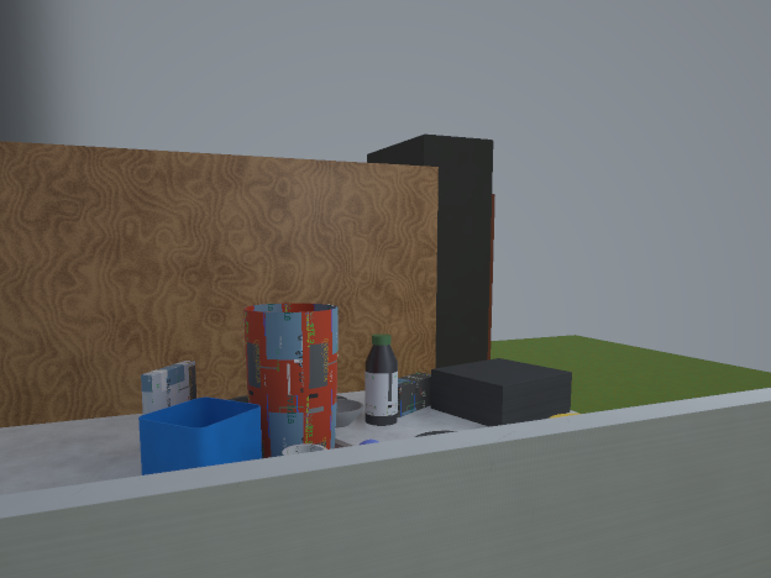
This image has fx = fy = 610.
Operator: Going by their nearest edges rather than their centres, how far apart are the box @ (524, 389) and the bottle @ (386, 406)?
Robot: around 8.6 centimetres
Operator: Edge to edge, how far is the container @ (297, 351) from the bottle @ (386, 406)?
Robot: around 11.3 centimetres
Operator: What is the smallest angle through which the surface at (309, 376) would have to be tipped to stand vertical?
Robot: around 1°
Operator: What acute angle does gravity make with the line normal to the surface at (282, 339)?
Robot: around 89°
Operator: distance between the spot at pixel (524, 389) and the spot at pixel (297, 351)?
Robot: around 38.1 centimetres
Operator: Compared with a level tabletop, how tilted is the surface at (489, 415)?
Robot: around 90°
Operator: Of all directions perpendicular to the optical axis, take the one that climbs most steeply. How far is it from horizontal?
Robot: around 86°
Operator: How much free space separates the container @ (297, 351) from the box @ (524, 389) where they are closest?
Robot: around 24.1 centimetres
